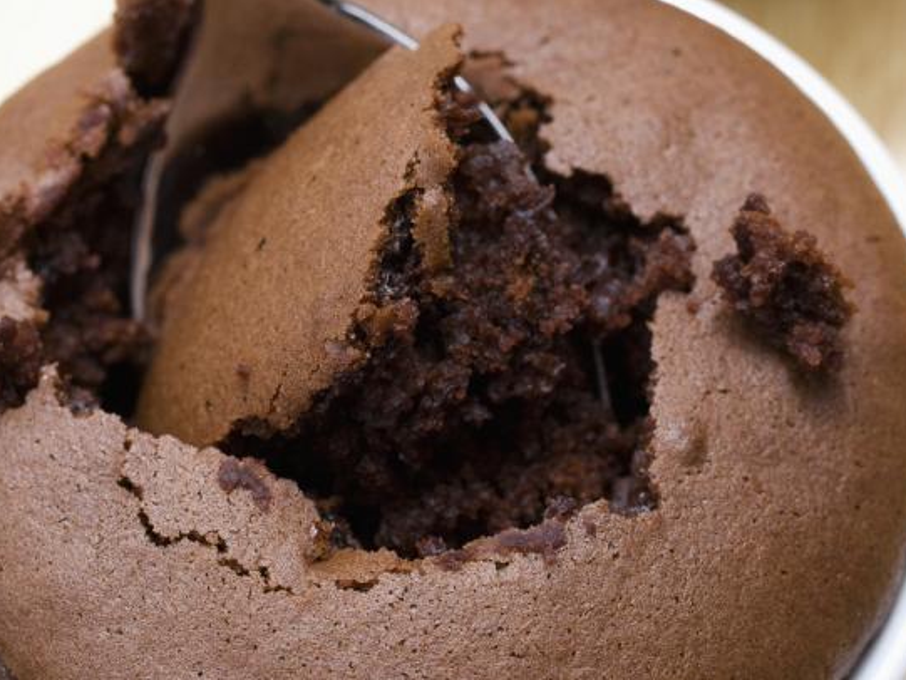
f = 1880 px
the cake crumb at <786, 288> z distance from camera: 0.15 metres
